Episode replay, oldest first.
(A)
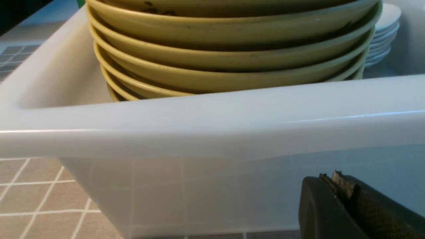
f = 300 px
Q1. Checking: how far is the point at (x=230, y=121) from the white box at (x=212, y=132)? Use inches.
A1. My estimate is 0.3 inches.

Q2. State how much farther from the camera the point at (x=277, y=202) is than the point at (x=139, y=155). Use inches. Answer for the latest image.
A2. About 3.0 inches.

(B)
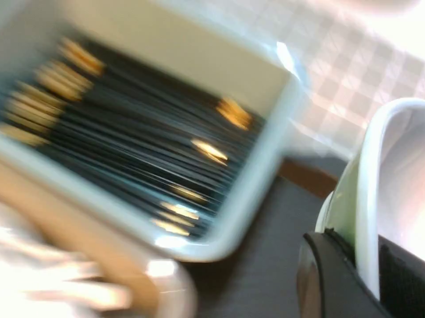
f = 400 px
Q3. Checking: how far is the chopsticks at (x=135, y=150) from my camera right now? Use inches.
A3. I'd say 16.9 inches.

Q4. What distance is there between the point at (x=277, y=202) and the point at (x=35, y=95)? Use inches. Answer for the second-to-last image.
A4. About 6.6 inches apart.

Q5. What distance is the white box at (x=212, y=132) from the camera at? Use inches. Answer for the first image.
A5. About 4.8 inches from the camera.

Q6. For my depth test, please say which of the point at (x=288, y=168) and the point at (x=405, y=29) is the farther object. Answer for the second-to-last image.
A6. That's the point at (x=405, y=29).

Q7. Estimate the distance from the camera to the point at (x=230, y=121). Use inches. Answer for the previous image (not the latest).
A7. 4.9 inches or so.

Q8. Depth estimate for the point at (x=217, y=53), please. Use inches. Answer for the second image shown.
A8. The depth is 16.3 inches.

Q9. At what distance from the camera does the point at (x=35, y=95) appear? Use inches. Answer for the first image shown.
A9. That's 7.1 inches.

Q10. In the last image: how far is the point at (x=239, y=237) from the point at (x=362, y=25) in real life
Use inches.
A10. Just about 14.6 inches.

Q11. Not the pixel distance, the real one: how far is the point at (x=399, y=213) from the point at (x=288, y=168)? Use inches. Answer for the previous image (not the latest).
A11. Approximately 3.5 inches.

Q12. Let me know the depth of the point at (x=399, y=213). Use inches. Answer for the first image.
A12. I'd say 3.6 inches.

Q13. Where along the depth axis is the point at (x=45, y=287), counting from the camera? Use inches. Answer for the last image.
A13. The camera is 12.2 inches from the point at (x=45, y=287).

